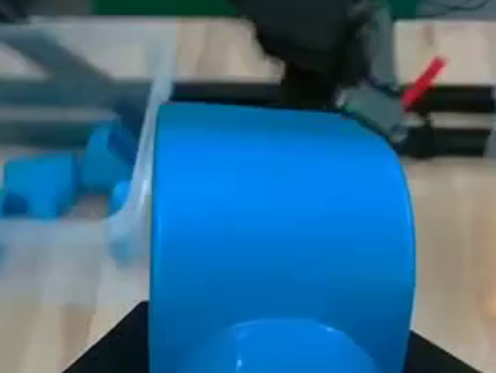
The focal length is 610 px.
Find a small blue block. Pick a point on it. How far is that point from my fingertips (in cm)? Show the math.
Where the fingertips would meet: pixel (262, 331), depth ≈ 10.9 cm
Small blue block: pixel (38, 175), depth ≈ 53.0 cm
Ahead = object depth − fingertip depth = 53.0 − 10.9 = 42.1 cm
Right of the fingertips ≈ -15.3 cm
Down from the fingertips ≈ -6.4 cm
Straight-line distance = √(ahead² + right² + down²) = √(42.1² + (-15.3)² + (-6.4)²) = 45.2 cm
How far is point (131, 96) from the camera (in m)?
0.526
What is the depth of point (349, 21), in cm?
43.9
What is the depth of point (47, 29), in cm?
46.8
